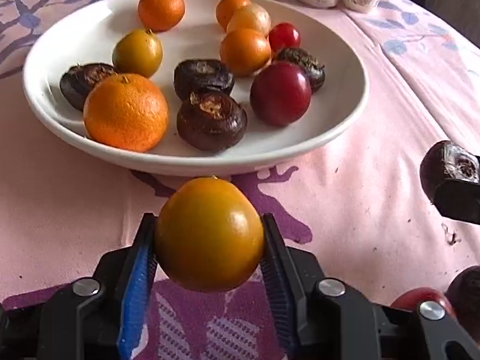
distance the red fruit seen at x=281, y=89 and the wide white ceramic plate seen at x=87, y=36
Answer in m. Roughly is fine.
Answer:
roughly 0.18 m
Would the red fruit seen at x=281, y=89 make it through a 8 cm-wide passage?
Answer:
Yes.
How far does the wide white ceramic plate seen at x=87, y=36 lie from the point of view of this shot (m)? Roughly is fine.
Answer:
Roughly 0.28 m.
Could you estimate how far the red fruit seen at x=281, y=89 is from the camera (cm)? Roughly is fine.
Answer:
It's about 20 cm away.
